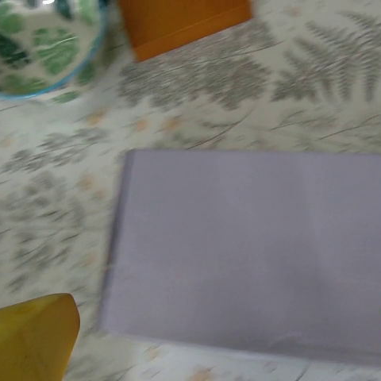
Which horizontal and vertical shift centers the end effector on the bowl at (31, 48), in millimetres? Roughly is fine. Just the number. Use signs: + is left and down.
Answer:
(191, -71)
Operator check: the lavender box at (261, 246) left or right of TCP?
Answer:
right
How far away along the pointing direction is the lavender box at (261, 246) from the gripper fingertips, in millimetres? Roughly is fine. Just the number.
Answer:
98
